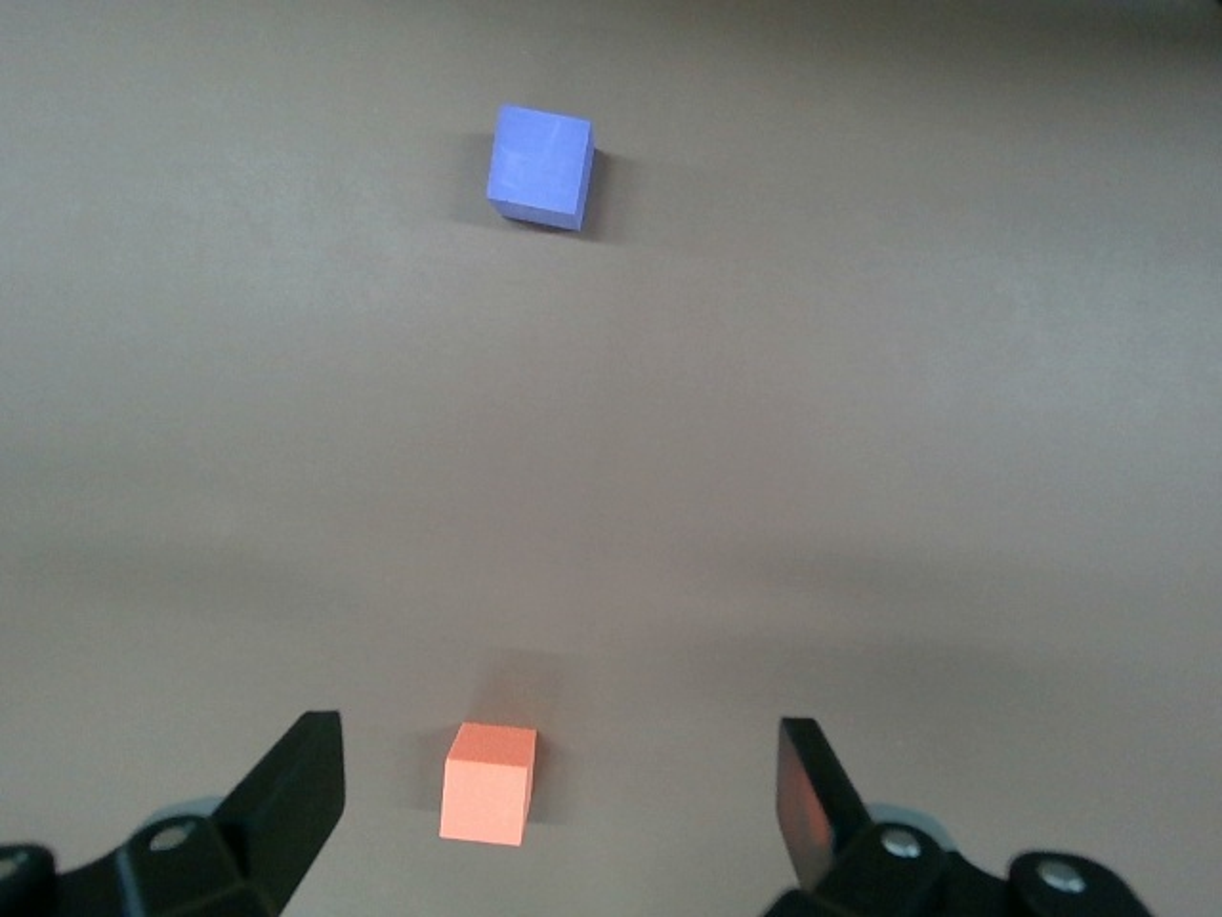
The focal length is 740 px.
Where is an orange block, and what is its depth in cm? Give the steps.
Position in the image: (489, 763)
Edges: (446, 779), (531, 788)
Size in pixels = √((531 − 446)² + (788 − 779)²) = 85 px
Actual size ≈ 6.3 cm
Distance = focal length × actual size / size in pixels = 740 × 6.3 / 85 = 54.8 cm
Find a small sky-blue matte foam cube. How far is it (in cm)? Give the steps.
Position in the image: (541, 148)
Edges: (492, 159), (588, 176)
Size in pixels = √((588 − 492)² + (176 − 159)²) = 97 px
Actual size ≈ 6.2 cm
Distance = focal length × actual size / size in pixels = 740 × 6.2 / 97 = 47.3 cm
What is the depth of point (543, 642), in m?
0.585
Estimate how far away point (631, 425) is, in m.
0.562
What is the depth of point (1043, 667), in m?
0.587
